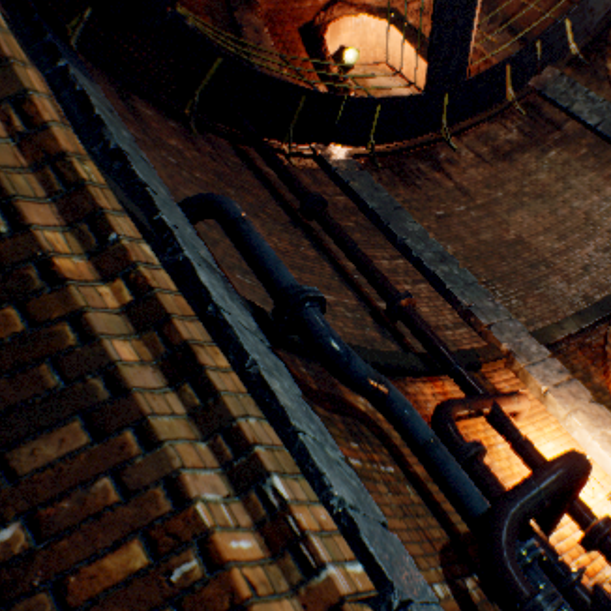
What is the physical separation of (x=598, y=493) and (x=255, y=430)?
556 cm

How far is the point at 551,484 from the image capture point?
12.0ft

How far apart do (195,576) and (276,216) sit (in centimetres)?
659

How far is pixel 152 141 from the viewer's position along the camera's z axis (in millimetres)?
6834

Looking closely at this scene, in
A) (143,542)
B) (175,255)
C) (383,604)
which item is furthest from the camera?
(175,255)

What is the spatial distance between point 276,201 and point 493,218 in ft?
13.6

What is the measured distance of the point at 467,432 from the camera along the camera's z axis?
6.01 meters

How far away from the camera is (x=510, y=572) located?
133 inches

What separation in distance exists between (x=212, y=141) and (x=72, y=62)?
406cm

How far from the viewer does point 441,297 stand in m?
8.26

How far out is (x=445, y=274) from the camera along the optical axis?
27.5 ft

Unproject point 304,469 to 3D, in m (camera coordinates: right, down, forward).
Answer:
(0.02, 0.64, 2.49)

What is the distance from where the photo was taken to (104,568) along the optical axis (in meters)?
1.51

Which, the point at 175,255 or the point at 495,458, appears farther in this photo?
the point at 495,458

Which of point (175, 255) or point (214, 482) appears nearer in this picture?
point (214, 482)

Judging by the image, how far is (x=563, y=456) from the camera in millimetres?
3800

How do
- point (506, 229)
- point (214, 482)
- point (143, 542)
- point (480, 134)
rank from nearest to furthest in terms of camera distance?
point (143, 542)
point (214, 482)
point (506, 229)
point (480, 134)

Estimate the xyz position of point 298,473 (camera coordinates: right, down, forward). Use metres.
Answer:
(0.00, 0.57, 2.18)

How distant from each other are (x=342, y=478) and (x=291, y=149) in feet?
26.0

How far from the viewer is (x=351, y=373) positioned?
4.08 metres

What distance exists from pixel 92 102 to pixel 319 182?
579 cm

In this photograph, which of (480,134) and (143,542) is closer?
(143,542)

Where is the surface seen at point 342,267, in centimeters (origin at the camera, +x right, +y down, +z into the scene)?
(51, -50, 769)
